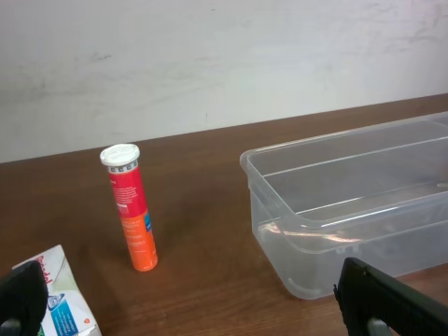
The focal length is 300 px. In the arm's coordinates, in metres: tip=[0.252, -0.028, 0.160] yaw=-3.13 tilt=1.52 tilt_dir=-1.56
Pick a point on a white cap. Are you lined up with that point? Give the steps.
White cap: pixel (120, 154)
Spot straight below the gripper: below the image
Offset right in the image ~ -0.068 m
Offset up in the image ~ 0.172 m
Image right, in the arm's axes = (cos(yaw), sin(yaw)) = (cos(-3.13), sin(-3.13)) = (-1.000, -0.012)
Image up, in the arm's axes = (-sin(yaw), cos(yaw)) = (0.012, -1.000)
Move = offset right * image right + offset up * image up = -0.068 * (-1.000, -0.012) + 0.172 * (0.012, -1.000) = (0.070, -0.171) m
Target = tip + move = (0.252, -0.028) + (0.070, -0.171) = (0.322, -0.199) m
Distance to move = sqrt(0.070**2 + (-0.171)**2) = 0.185 m
Lined up (within 0.02 m)? 0.185 >= 0.02, so no
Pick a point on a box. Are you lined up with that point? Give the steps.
Box: pixel (371, 194)
Spot straight below the gripper: below the image
Offset right in the image ~ 0.219 m
Offset up in the image ~ 0.260 m
Image right, in the arm's axes = (cos(yaw), sin(yaw)) = (cos(-3.13), sin(-3.13)) = (-1.000, -0.012)
Image up, in the arm's axes = (-sin(yaw), cos(yaw)) = (0.012, -1.000)
Move = offset right * image right + offset up * image up = 0.219 * (-1.000, -0.012) + 0.260 * (0.012, -1.000) = (-0.216, -0.263) m
Target = tip + move = (0.252, -0.028) + (-0.216, -0.263) = (0.036, -0.291) m
Distance to move = sqrt((-0.216)**2 + (-0.263)**2) = 0.340 m
Lined up (within 0.02 m)? 0.340 >= 0.02, so no
